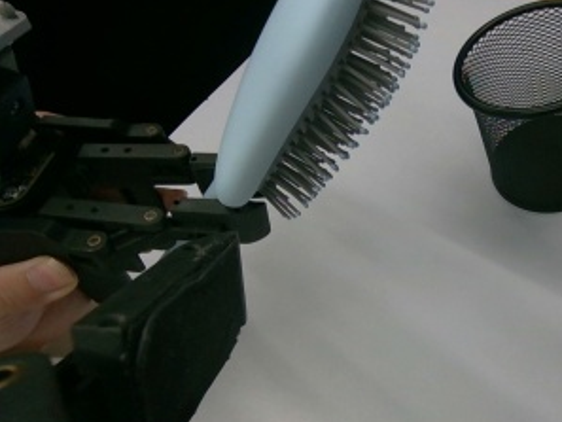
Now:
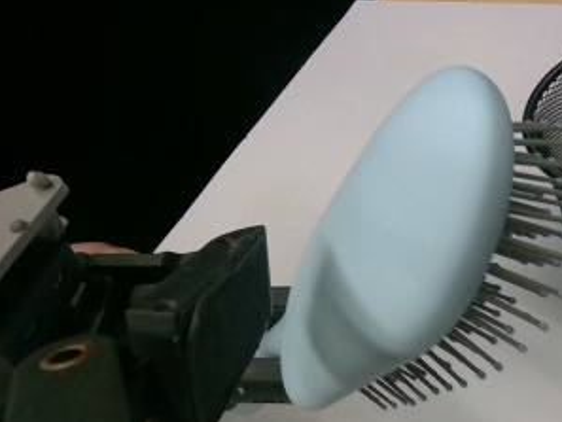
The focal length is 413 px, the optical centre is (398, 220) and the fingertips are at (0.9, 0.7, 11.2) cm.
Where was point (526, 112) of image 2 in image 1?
[456, 67]
